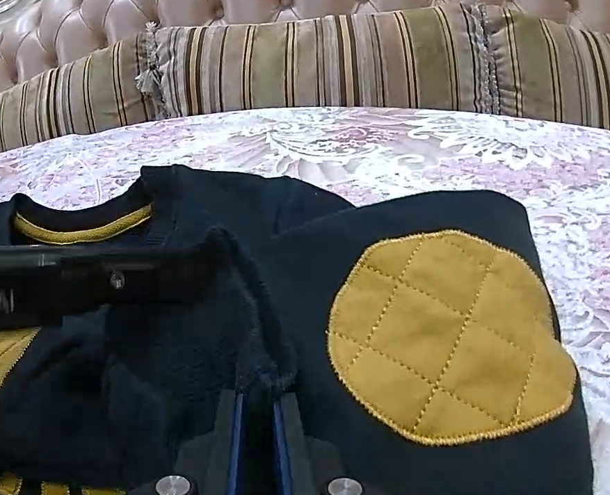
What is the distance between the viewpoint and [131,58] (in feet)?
2.169

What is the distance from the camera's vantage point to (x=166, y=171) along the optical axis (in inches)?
9.41

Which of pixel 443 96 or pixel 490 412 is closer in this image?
pixel 490 412

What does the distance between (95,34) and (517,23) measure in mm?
808

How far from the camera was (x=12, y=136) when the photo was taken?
70.6 centimetres

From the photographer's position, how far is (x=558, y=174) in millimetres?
274

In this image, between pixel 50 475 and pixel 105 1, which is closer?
pixel 50 475

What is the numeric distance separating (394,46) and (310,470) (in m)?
0.608

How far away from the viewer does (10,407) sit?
0.141m

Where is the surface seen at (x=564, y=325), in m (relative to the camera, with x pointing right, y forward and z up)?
(0.122, 0.171, -0.032)

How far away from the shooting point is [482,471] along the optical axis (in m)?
0.103

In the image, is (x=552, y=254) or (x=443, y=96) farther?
(x=443, y=96)

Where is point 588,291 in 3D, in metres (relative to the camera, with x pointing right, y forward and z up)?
(0.146, 0.184, -0.018)

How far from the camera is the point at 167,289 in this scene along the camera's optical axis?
0.502 ft

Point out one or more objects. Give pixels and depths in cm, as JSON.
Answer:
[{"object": "striped bolster pillow", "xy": [366, 65], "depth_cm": 57.8}, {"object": "navy sweater", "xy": [435, 224], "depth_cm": 16.3}, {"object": "yellow-trimmed collar", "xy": [83, 234], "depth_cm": 25.7}]

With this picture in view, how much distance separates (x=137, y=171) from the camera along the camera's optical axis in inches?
13.35

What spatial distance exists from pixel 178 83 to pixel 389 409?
0.643 metres

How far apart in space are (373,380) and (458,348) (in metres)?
0.029
